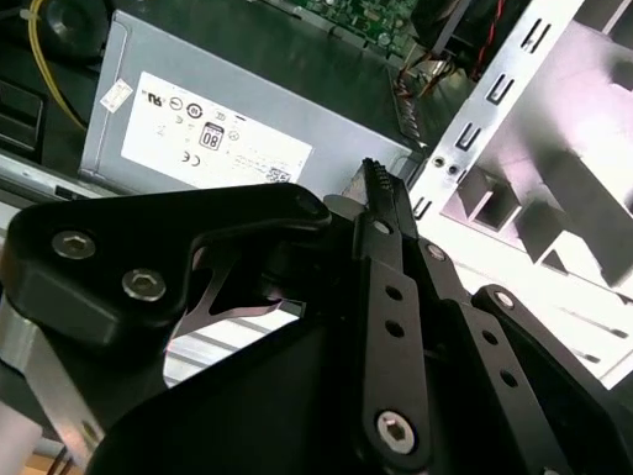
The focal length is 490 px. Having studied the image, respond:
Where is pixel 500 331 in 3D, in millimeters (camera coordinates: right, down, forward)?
(38, 19, 99)

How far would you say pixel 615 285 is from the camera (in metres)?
0.262

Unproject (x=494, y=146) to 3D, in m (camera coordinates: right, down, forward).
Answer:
(0.137, -0.070, 0.368)

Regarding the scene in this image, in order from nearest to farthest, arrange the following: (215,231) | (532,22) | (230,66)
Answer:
(215,231) → (532,22) → (230,66)

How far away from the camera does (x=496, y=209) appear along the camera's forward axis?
37.1 centimetres

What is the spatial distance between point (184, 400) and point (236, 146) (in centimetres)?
16.5

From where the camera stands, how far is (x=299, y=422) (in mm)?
70

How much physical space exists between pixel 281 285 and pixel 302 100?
11.4 cm

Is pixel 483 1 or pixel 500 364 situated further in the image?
pixel 483 1

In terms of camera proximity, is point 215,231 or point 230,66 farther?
point 230,66

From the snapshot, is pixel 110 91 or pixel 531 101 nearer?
pixel 110 91

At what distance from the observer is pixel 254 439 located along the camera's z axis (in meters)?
0.065

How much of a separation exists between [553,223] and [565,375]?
0.307 metres

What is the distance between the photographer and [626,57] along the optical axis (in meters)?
0.324

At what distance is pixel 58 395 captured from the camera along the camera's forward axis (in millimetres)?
76

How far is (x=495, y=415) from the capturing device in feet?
0.246

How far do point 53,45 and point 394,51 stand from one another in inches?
9.48

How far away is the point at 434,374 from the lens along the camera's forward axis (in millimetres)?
91

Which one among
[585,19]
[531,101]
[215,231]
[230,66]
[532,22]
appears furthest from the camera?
[531,101]

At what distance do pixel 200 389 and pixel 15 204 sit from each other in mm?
204

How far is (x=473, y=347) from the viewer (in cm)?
8.9

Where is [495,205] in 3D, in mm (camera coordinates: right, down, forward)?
(139, -25, 372)
